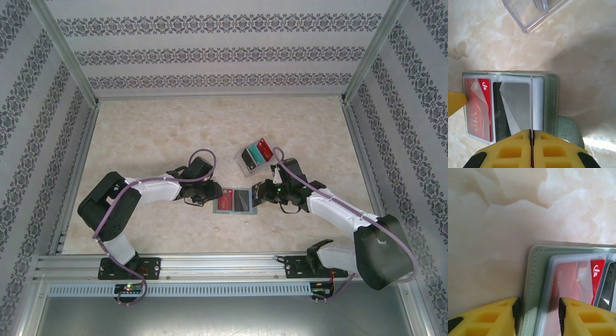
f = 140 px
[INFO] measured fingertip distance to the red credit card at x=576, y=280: 3.3 cm
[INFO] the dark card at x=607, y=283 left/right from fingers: Right: 6.6 cm
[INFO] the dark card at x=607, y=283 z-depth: 13.3 cm
